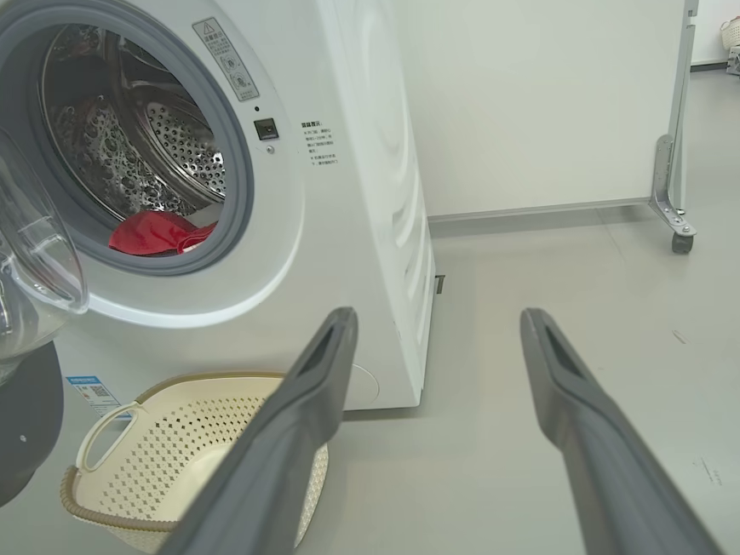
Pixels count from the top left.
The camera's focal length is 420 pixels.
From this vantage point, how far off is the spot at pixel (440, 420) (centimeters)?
62.6 centimeters
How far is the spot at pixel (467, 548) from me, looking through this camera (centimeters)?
44.9 centimeters
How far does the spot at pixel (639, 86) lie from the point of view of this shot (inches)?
33.6 inches
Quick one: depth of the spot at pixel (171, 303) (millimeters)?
614 millimeters
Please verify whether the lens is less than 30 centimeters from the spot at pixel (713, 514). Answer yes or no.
no
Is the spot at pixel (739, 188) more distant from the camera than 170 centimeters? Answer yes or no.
no
